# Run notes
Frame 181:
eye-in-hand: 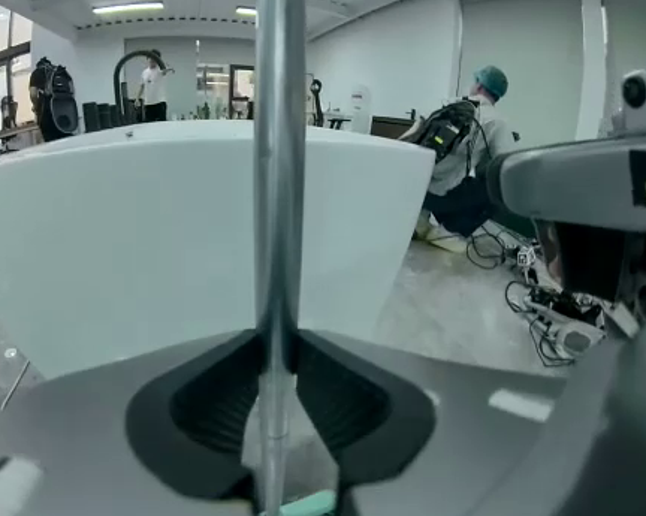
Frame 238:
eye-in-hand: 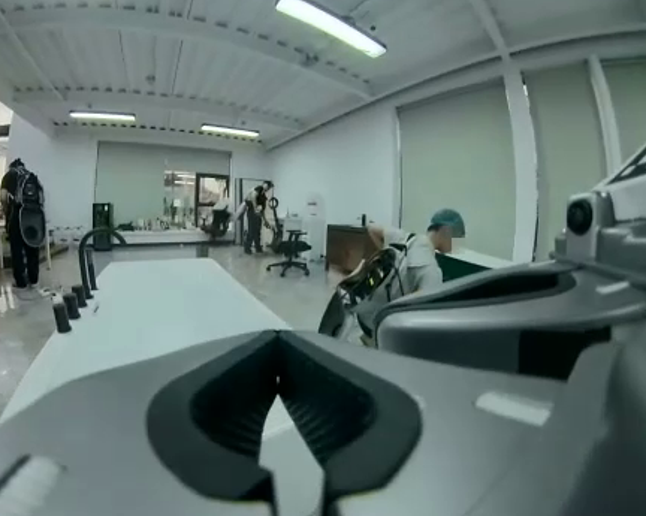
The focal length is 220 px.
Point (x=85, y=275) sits 23 inches from the camera.
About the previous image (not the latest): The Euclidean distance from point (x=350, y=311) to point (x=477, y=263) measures 44 inches.
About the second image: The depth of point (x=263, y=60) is 82 inches.
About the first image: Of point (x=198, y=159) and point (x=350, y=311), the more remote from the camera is point (x=350, y=311).
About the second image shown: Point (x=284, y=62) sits 74 inches from the camera.
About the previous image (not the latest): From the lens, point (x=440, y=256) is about 47 inches away.
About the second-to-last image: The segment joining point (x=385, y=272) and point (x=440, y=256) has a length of 36 inches.
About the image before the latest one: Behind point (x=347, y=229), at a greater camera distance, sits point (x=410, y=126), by 84 inches.
